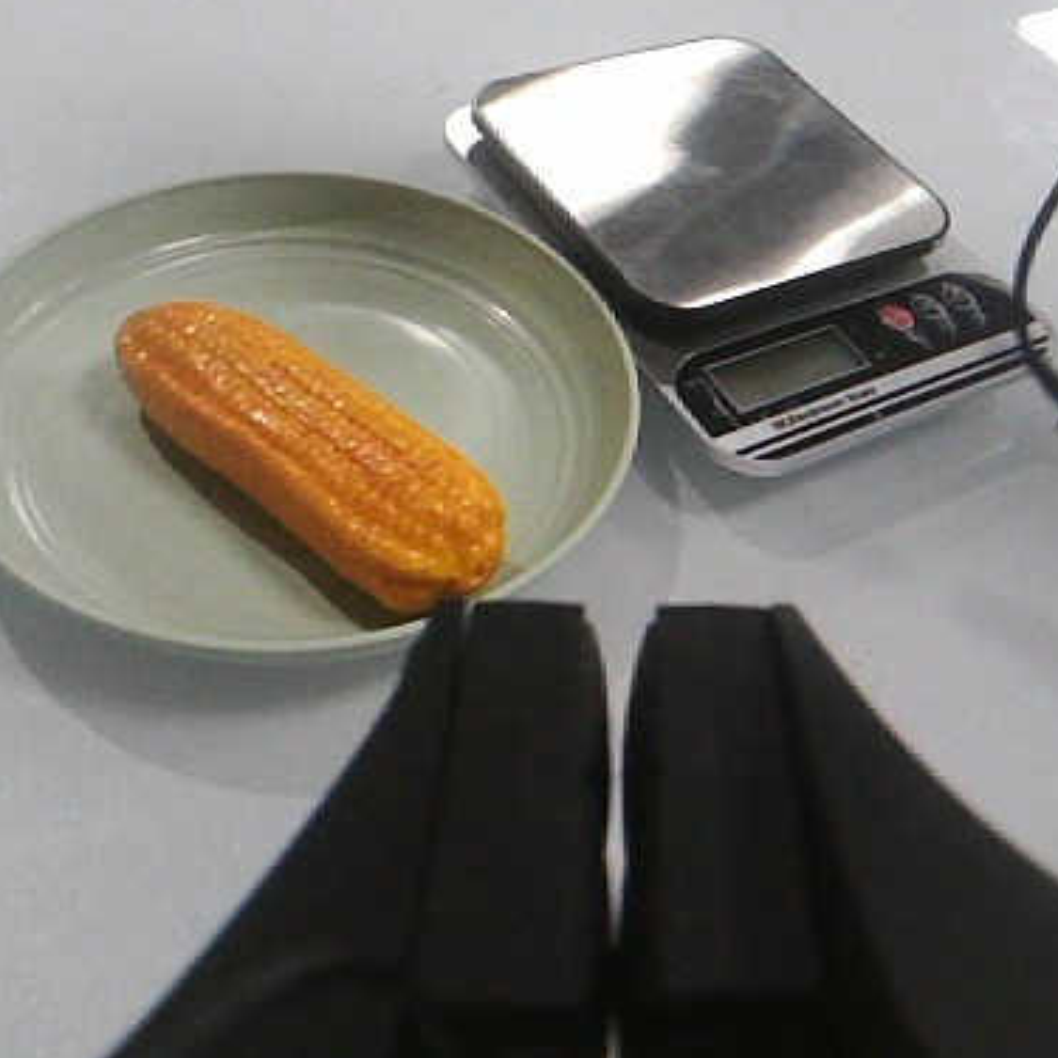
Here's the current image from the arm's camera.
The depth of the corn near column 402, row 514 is 0.36 m.
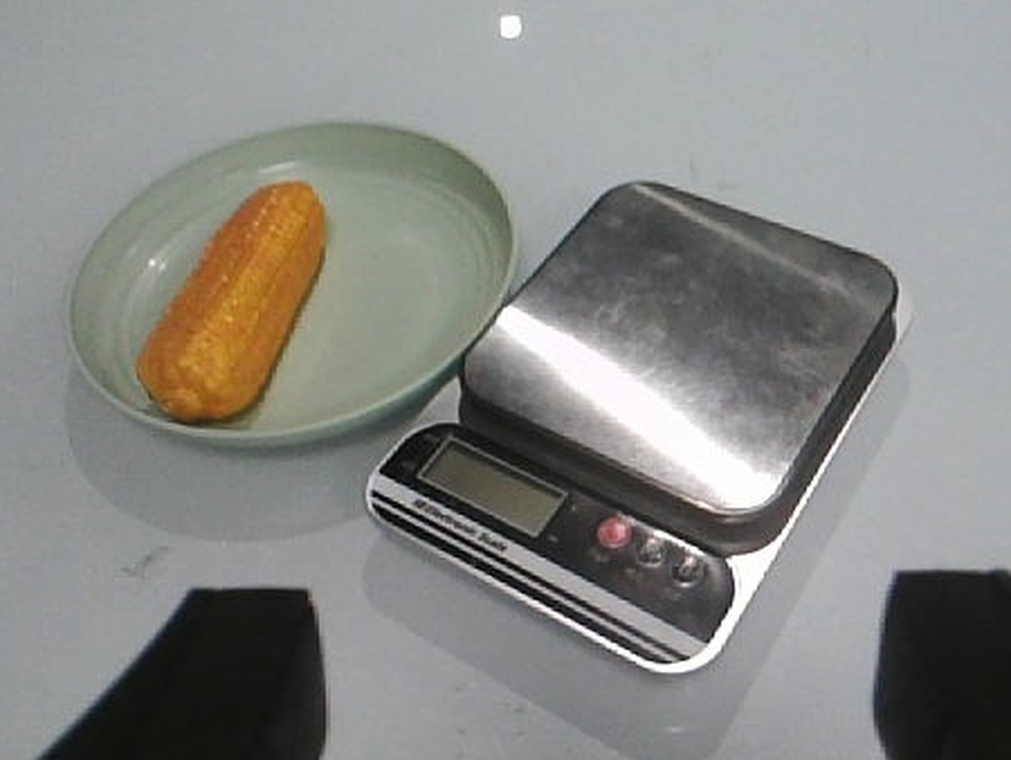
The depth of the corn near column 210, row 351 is 0.44 m.
